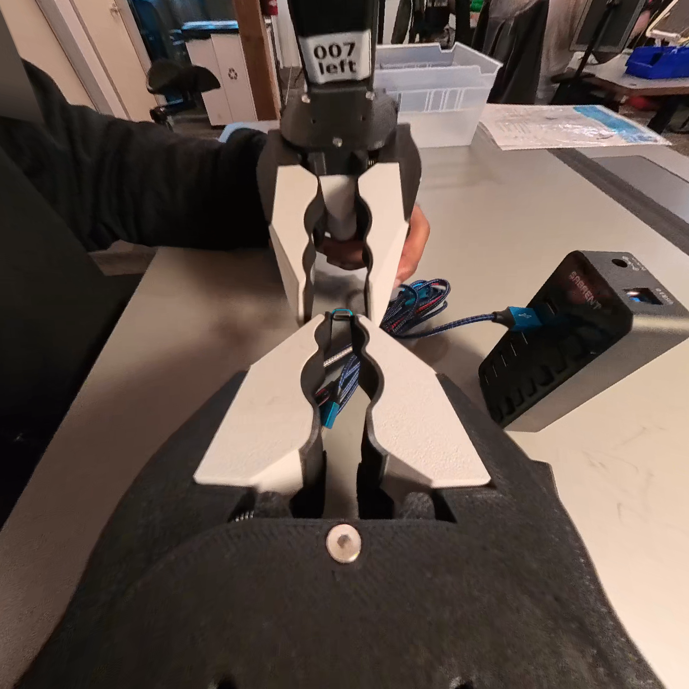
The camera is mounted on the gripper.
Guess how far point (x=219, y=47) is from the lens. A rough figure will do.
274 centimetres

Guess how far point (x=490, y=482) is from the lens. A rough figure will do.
7 centimetres

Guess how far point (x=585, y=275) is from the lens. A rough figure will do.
13 centimetres

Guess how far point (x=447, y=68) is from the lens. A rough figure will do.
41 centimetres

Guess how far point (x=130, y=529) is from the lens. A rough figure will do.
6 centimetres

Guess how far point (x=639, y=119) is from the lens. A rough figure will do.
295 centimetres

